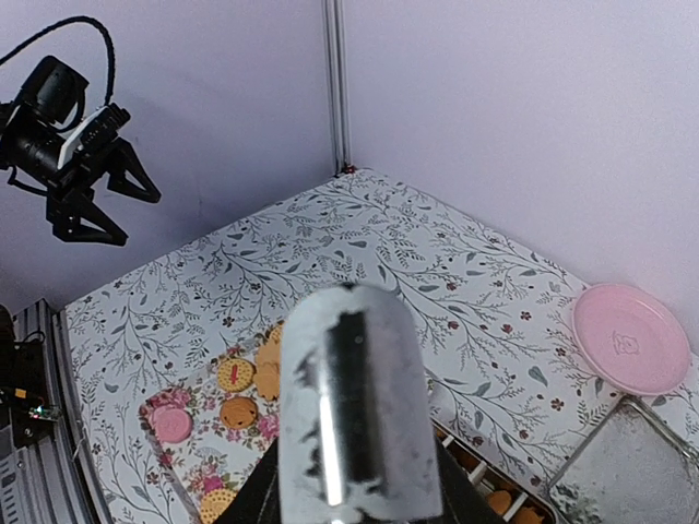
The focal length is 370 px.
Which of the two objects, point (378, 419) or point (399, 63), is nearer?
point (378, 419)

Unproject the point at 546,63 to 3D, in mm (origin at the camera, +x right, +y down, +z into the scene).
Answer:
(276, -276, 425)

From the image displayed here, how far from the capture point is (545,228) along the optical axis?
0.556m

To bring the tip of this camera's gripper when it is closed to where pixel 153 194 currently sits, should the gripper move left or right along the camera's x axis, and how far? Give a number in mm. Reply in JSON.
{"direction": "left", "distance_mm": 229}

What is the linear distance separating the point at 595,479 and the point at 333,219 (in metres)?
0.577

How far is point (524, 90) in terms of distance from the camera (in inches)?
18.63

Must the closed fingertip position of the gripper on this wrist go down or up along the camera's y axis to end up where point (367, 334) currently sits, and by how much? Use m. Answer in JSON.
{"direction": "up", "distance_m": 0.035}

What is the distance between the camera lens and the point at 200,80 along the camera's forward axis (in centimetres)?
58.1

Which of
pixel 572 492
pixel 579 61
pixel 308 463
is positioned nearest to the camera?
pixel 308 463

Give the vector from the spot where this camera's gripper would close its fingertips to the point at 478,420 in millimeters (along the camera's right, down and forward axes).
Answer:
(138, 123, 269)

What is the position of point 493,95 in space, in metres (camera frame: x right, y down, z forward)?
(0.224, -0.259, 0.520)

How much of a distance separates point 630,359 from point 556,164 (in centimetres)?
30.3

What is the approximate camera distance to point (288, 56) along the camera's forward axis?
66.8cm

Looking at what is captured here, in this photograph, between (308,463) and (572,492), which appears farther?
(572,492)

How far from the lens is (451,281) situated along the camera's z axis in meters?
0.538

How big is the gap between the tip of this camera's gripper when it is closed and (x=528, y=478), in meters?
0.322

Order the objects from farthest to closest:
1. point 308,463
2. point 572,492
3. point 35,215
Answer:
1. point 35,215
2. point 572,492
3. point 308,463

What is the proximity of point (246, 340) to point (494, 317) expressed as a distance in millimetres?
330

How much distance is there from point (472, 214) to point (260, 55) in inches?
20.02

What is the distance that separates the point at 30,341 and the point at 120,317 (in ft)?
0.602

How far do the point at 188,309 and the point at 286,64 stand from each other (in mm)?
507

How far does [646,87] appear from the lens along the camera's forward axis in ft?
1.085

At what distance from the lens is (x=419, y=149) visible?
69.8 cm

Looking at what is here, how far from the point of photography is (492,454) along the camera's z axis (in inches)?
12.97

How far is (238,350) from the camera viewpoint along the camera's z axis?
1.460ft

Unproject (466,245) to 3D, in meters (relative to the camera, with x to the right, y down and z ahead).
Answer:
(0.194, -0.024, 0.602)

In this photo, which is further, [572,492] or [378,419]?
[572,492]
